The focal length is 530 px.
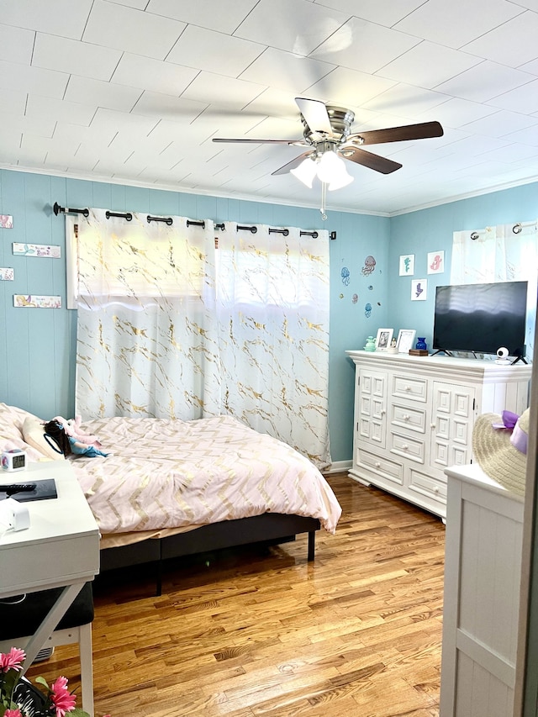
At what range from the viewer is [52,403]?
4.02 meters

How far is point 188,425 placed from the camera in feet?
13.1

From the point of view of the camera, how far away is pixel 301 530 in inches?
124

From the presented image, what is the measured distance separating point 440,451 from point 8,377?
3231 mm

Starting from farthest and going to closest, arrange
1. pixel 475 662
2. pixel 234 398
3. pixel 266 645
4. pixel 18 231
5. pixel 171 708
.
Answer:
1. pixel 234 398
2. pixel 18 231
3. pixel 266 645
4. pixel 171 708
5. pixel 475 662

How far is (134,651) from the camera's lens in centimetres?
234

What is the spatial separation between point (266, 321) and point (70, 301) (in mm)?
1642

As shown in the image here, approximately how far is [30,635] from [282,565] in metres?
1.79

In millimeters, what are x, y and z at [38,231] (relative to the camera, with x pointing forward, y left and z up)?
(3900, 1708, 939)

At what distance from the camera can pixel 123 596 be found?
2.83m

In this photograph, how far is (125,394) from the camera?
13.8 feet

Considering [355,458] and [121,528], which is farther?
[355,458]

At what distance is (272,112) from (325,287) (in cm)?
233

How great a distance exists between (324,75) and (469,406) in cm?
236

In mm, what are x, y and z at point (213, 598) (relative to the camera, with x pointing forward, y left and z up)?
(2811, 294, -1282)

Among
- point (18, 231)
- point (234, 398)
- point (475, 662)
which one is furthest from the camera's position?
point (234, 398)

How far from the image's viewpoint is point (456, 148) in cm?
319

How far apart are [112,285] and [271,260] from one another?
1.41 meters

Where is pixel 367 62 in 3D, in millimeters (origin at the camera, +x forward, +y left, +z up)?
(2125, -398, 1193)

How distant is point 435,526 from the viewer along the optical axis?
12.5ft

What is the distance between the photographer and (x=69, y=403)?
4.09 meters

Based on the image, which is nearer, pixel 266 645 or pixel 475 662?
pixel 475 662

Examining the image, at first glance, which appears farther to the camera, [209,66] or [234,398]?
[234,398]
